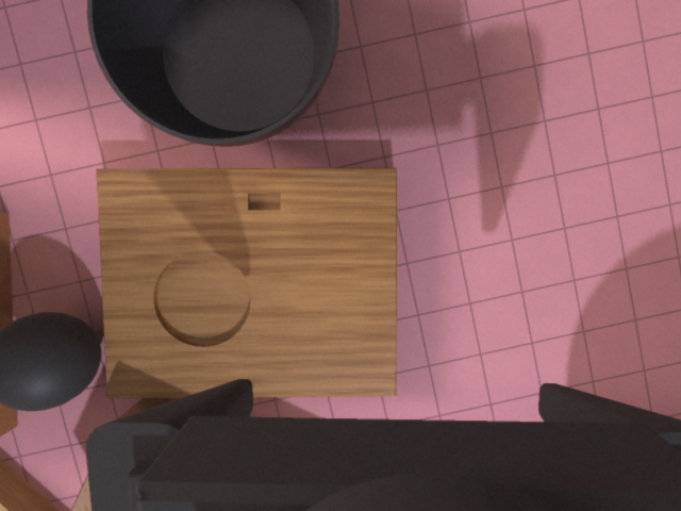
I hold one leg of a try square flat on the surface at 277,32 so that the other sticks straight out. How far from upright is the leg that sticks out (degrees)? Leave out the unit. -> 0
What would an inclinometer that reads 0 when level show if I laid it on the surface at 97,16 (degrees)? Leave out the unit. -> 86
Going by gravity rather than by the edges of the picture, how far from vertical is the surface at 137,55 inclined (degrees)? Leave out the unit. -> 24
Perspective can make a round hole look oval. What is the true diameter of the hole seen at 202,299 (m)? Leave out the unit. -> 0.05
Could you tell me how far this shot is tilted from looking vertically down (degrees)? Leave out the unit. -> 4
